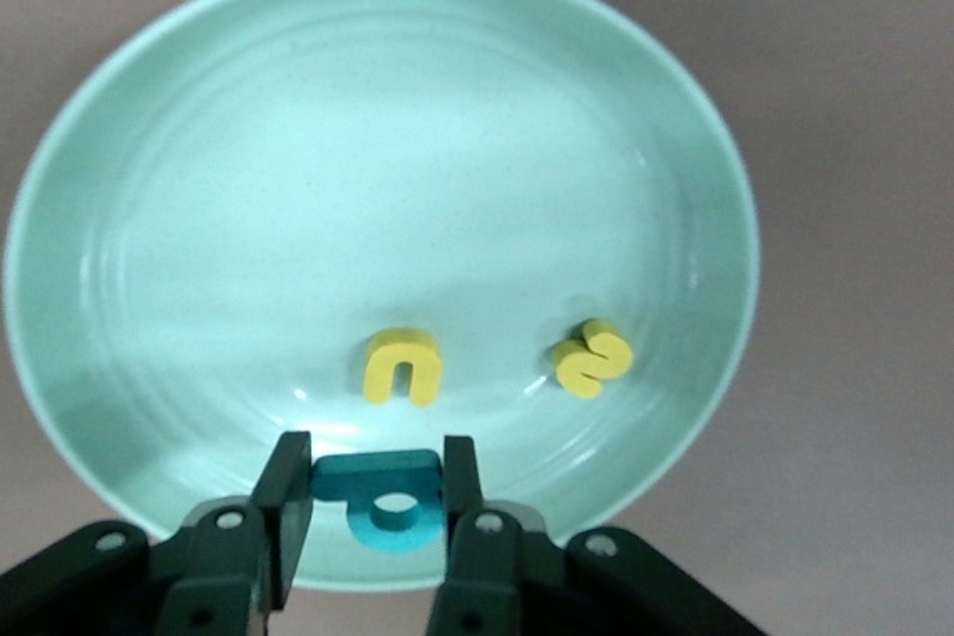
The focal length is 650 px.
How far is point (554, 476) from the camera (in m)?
0.221
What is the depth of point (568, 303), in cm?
19.9
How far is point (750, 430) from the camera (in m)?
0.236
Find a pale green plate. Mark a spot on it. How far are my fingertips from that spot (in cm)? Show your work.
Where the fingertips would meet: pixel (379, 472), depth ≈ 16.4 cm
Pale green plate: pixel (302, 168), depth ≈ 17.2 cm
Ahead = object depth − fingertip depth = 17.2 − 16.4 = 0.8 cm
Right of the fingertips ≈ -2.1 cm
Down from the fingertips ≈ -7.8 cm
Straight-line distance = √(ahead² + right² + down²) = √(0.8² + (-2.1)² + (-7.8)²) = 8.1 cm
